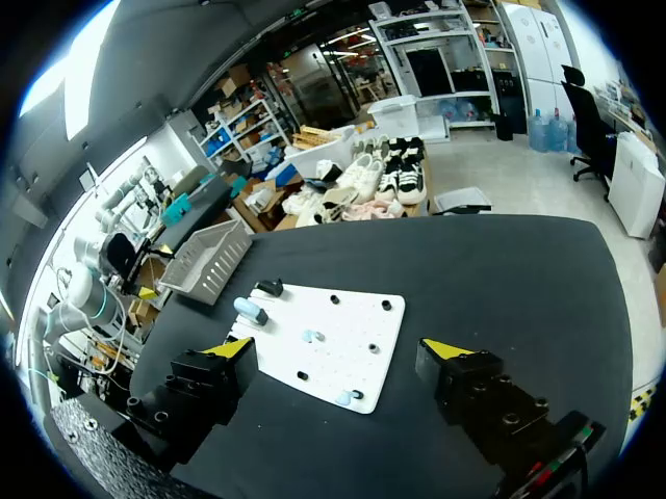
Is the point at x=186, y=222 further back in the scene than the point at x=370, y=126? Answer: no
Is the point at x=313, y=333 further back in the scene than the point at x=408, y=398? Answer: yes
Is the point at x=283, y=107 further back in the scene than the point at x=300, y=384? Answer: yes
How far is the point at x=283, y=107 away from the point at x=300, y=384? Round it. Answer: 3.6 m
The point at x=295, y=130 is how far from the camera? Round it. Answer: 3.0 m
What is the distance between the point at x=186, y=222 and the point at x=408, y=398, measured point to point? Round it. Answer: 1.7 m
